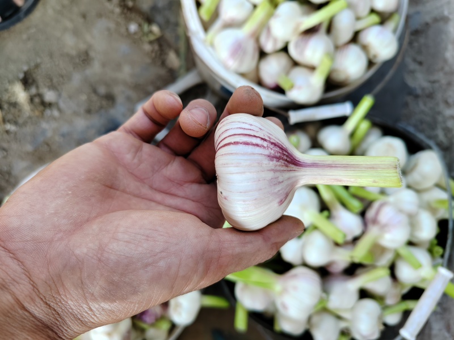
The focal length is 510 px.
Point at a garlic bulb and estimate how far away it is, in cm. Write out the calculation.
Location: (279, 171)
Endpoints: (216, 169), (398, 173)
Apparent size = sqrt((398 - 216)^2 + (173 - 169)^2) = 182 px
Physical size ≈ 11.9 cm
Depth = focal length * physical size / apparent size = 510 * 11.9 / 182 = 33.3 cm
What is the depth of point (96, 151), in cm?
37.9
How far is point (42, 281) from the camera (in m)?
0.324
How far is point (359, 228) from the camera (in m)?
0.442
